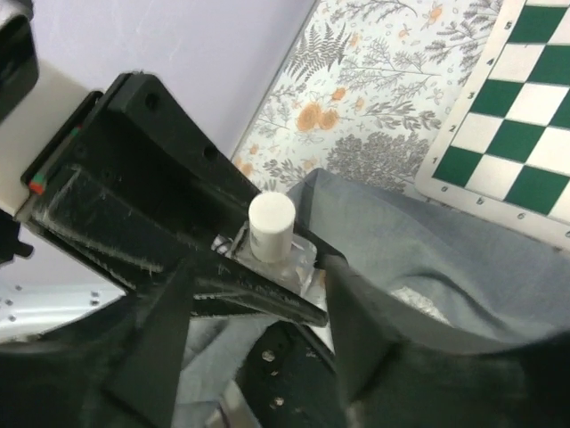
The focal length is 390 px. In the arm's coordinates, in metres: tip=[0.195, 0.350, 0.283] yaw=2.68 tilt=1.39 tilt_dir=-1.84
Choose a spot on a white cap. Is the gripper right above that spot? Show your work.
White cap: at (272, 207)
Spot straight below the gripper: (281, 272)
Gap right in the image ≈ 0.023 m (measured in the arm's xy plane; from this camera angle, the point appears left of the landing spot)
Gap up in the image ≈ 0.012 m
Image right, in the arm's axes = (cos(yaw), sin(yaw)) = (cos(2.68), sin(2.68)) = (-0.895, 0.445)
Image up, in the arm's axes = (-sin(yaw), cos(yaw)) = (-0.445, -0.895)
Move = gap right * image right + gap up * image up = 0.023 * (-0.895, 0.445) + 0.012 * (-0.445, -0.895) = (-0.026, -0.001) m
New position = tip + move = (0.195, 0.350) + (-0.026, -0.001) = (0.169, 0.349) m
Distance to move = sqrt((-0.026)^2 + (-0.001)^2) = 0.026 m
Lined up (within 0.02 m)? 0.026 >= 0.02, so no
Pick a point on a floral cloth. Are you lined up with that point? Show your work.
Floral cloth: at (372, 79)
Spot straight below the gripper: (281, 272)
Gap right in the image ≈ -0.074 m (measured in the arm's xy plane; from this camera angle, the point appears right of the landing spot)
Gap up in the image ≈ 0.325 m
Image right, in the arm's axes = (cos(yaw), sin(yaw)) = (cos(2.68), sin(2.68)) = (-0.895, 0.445)
Image up, in the arm's axes = (-sin(yaw), cos(yaw)) = (-0.445, -0.895)
Move = gap right * image right + gap up * image up = -0.074 * (-0.895, 0.445) + 0.325 * (-0.445, -0.895) = (-0.078, -0.324) m
New position = tip + move = (0.195, 0.350) + (-0.078, -0.324) = (0.117, 0.026) m
Distance to move = sqrt((-0.078)^2 + (-0.324)^2) = 0.333 m
Lined up (within 0.02 m)? 0.333 >= 0.02, so no
